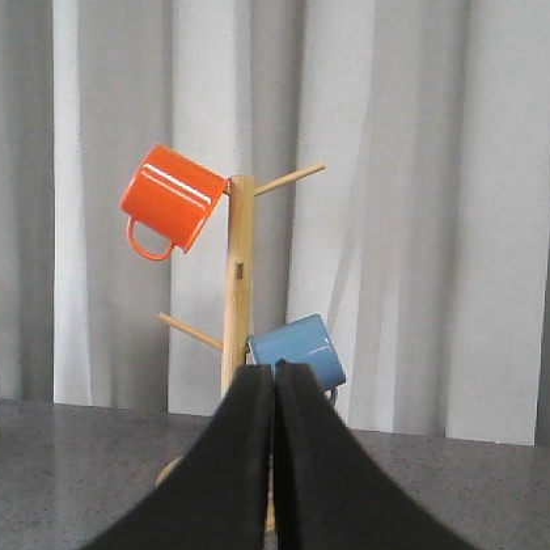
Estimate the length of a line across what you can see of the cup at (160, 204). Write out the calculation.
Actual size ≈ 6.5 cm
Edges: (129, 187), (201, 226)
Size in the image = √((201 - 129)² + (226 - 187)²) = 82 px
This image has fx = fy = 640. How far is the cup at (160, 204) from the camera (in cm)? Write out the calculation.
Distance from the camera = focal length × actual size / size in the image = 640 × 6.5 / 82 = 50.7 cm
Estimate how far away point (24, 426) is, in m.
0.691
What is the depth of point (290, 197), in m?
0.702
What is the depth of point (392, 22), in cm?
62.2
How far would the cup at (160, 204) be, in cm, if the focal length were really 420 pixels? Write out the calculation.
Distance from the camera = focal length × actual size / size in the image = 420 × 6.5 / 82 = 33.3 cm
